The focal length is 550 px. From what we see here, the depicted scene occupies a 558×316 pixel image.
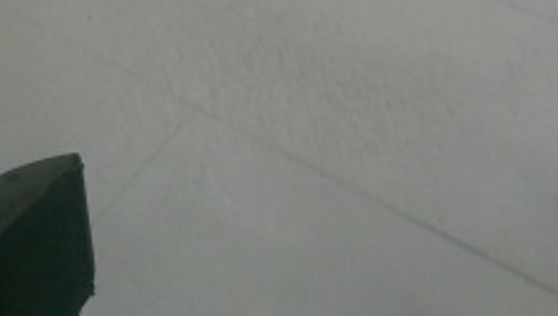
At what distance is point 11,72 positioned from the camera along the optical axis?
20.3cm

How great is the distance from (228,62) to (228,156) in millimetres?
39

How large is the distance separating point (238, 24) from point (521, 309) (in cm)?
13.2

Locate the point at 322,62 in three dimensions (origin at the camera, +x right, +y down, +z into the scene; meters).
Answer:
(0.015, -0.033, 0.188)

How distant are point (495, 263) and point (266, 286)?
6.1 centimetres

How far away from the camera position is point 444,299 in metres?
0.142

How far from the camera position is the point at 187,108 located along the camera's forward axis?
0.184 metres

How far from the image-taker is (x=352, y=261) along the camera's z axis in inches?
5.90

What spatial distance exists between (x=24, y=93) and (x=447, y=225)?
14.9cm

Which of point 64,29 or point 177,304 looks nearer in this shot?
point 177,304

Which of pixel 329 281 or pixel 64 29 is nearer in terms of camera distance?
pixel 329 281

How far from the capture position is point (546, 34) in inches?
7.25

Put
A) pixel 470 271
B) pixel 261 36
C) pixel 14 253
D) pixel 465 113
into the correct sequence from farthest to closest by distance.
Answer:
pixel 261 36
pixel 465 113
pixel 470 271
pixel 14 253

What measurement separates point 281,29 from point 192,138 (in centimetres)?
5.3

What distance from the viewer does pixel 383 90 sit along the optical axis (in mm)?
179

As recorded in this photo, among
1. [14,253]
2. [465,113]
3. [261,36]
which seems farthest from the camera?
[261,36]

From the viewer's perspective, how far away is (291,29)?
197mm

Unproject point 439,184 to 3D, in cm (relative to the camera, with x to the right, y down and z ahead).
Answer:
(4.7, 0.8, 15.9)

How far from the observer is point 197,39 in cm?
20.0

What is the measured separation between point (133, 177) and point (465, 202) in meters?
0.099

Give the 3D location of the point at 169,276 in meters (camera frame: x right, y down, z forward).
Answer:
(-0.030, 0.032, 0.154)

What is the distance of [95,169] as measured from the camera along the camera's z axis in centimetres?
17.6

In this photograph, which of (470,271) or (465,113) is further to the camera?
(465,113)
